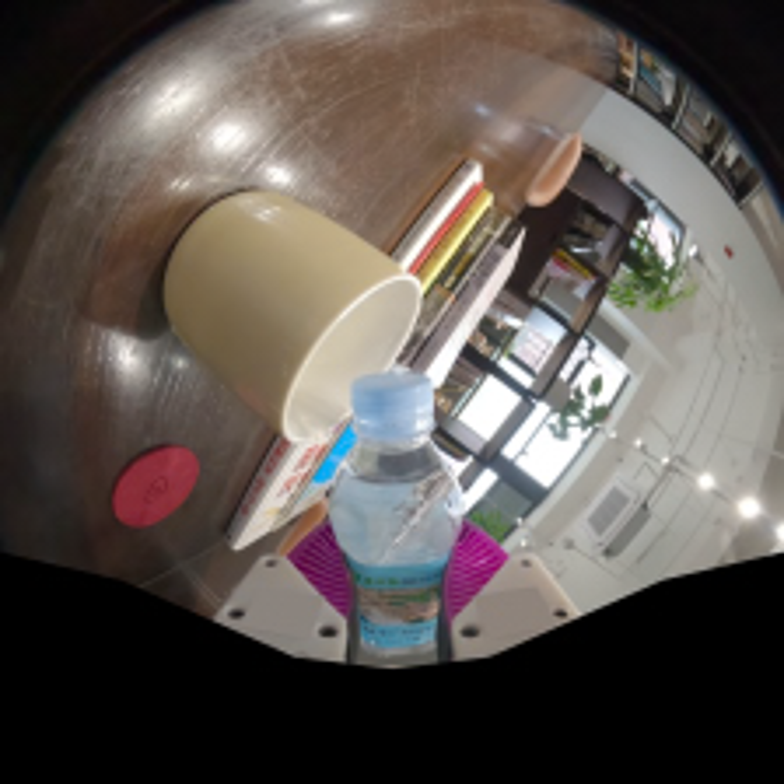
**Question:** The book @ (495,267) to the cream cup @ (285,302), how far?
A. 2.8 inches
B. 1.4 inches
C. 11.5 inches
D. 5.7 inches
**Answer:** C. 11.5 inches

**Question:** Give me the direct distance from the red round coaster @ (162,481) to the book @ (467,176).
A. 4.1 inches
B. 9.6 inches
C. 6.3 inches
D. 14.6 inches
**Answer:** D. 14.6 inches

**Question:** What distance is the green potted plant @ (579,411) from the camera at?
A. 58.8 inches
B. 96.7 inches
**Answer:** A. 58.8 inches

